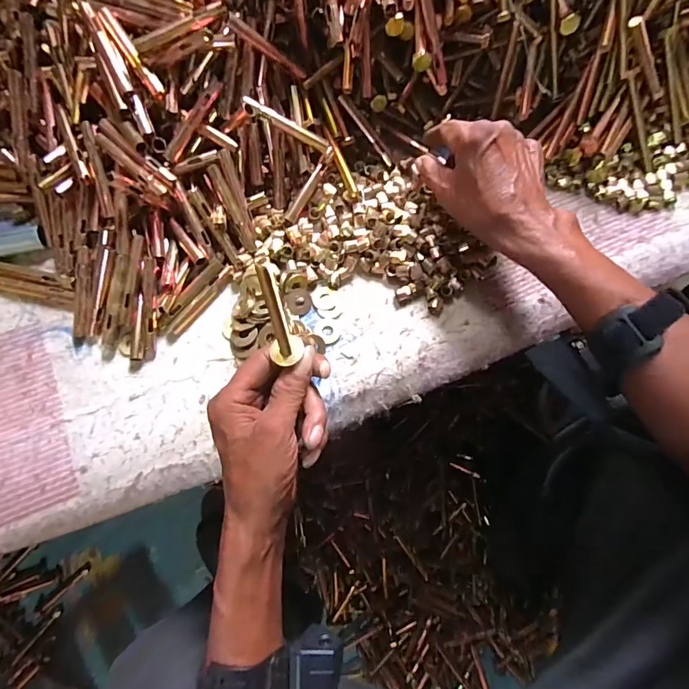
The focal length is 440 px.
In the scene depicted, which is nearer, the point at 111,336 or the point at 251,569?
the point at 251,569

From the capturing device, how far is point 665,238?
0.414m

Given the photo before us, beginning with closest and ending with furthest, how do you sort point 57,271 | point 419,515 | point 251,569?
point 251,569
point 57,271
point 419,515

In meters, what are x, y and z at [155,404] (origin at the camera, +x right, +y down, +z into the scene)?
(-0.171, 0.054, 0.393)

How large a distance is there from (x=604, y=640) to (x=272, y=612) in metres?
0.269

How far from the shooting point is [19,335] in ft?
1.342

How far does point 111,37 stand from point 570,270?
0.425 m

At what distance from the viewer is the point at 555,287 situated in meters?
0.336

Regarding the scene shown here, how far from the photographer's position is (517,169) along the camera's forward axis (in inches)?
13.38

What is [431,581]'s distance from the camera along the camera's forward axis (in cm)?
74.1

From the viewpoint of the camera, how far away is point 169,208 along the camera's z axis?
1.376ft

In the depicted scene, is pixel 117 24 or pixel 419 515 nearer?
pixel 117 24

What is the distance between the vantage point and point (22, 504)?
368 millimetres

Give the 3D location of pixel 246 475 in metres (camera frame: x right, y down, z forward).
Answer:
(-0.064, 0.086, 0.284)

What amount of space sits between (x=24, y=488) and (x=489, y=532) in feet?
2.280

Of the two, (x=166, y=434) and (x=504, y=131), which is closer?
(x=504, y=131)

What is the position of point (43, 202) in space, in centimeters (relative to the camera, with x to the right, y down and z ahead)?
(-28.7, -13.5, 41.5)

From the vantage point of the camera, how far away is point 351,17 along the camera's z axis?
0.391 meters

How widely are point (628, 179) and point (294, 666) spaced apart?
52.3 cm

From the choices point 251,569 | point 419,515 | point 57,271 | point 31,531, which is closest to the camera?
point 251,569

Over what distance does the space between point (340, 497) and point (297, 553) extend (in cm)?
13.6

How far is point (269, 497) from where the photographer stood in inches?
11.19
